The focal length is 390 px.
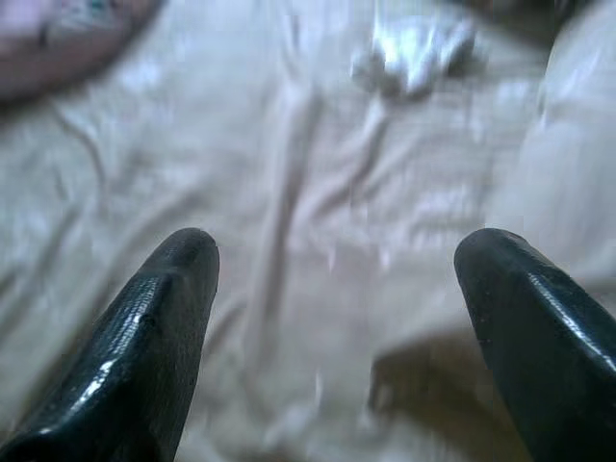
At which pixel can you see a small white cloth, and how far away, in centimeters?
(409,53), 57.5 centimeters

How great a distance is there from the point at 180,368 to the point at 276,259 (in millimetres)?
327

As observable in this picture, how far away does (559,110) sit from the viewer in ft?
1.32

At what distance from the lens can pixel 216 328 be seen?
358 millimetres

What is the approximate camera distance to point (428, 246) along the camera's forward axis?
0.41 meters

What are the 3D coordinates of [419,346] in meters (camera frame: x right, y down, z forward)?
(0.076, 0.083, 0.286)

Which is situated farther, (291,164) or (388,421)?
(291,164)

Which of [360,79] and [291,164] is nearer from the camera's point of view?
[291,164]

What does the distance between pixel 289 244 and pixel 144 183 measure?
0.20m

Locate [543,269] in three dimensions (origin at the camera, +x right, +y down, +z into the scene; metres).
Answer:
(0.044, 0.007, 0.075)

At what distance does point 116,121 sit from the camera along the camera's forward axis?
544mm

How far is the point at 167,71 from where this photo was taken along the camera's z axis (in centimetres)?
60.7

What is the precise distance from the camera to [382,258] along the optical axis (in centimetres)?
40.2

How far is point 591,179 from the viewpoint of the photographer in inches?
12.34

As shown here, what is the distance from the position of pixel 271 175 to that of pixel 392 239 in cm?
16.0

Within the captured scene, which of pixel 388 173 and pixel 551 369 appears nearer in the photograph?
pixel 551 369

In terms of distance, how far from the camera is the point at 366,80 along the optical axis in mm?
566

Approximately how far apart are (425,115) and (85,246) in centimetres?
44.5
